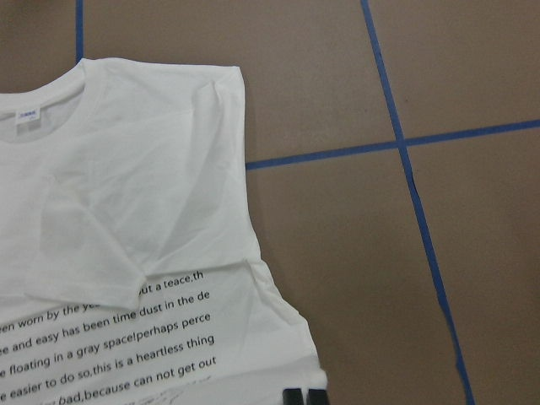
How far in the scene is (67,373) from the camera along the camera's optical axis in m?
0.402

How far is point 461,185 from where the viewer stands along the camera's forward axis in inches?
18.43

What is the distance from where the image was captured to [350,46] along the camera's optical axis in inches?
20.79

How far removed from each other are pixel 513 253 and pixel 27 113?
24.24 inches

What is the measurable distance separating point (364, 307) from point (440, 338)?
0.086 meters

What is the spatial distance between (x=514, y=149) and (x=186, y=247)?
0.416m

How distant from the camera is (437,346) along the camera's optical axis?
0.414m

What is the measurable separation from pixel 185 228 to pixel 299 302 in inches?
6.05

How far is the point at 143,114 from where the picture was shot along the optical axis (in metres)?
0.497

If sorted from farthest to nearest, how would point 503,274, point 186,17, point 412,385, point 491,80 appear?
point 186,17
point 491,80
point 503,274
point 412,385

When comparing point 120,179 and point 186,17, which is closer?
point 120,179

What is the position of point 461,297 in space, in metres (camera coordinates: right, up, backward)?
(0.209, -0.106, -0.429)

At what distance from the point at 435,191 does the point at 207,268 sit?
11.11 inches

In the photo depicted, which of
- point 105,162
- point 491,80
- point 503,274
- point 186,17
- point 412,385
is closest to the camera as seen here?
point 412,385

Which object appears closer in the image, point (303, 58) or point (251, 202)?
point (251, 202)

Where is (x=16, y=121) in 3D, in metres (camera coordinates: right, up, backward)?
(-0.325, 0.102, -0.496)

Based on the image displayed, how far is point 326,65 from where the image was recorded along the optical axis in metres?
0.520

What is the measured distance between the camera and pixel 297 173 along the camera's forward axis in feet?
1.555

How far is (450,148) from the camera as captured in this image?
1.583 feet

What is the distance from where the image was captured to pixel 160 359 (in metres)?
0.406

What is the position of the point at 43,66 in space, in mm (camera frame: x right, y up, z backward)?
(-306, 182, -523)

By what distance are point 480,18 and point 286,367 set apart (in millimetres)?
526

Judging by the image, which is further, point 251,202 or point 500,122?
point 500,122
